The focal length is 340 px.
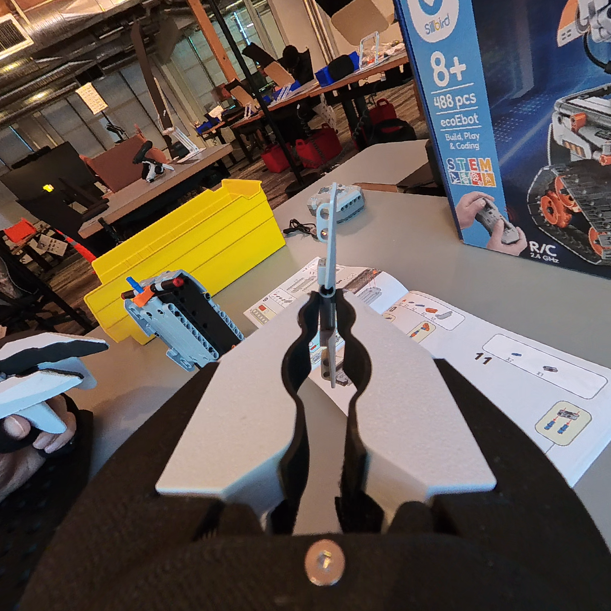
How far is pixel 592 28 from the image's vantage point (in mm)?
157

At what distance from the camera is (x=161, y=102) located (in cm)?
188.6

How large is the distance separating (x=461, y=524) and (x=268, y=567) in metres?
0.032

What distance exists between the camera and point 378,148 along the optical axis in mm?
750

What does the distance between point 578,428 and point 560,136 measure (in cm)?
16.7

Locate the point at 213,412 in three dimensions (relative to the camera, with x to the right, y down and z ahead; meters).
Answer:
(-0.021, 0.025, 0.080)

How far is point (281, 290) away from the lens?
0.443 metres

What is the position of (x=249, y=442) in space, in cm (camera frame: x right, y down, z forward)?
(-1.1, 2.9, 7.2)

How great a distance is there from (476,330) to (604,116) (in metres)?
0.141

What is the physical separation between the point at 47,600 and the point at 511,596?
0.066 metres

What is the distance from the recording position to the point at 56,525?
0.272 meters

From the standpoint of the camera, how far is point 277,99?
3.540 metres

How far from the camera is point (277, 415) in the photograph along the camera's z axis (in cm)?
7.8

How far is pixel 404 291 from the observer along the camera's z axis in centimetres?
32.0

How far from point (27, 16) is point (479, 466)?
23.135ft

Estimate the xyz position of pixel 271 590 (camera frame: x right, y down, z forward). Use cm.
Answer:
(-0.4, 3.9, 4.6)

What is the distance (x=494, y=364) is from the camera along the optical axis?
8.52 inches

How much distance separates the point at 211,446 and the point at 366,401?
0.118ft
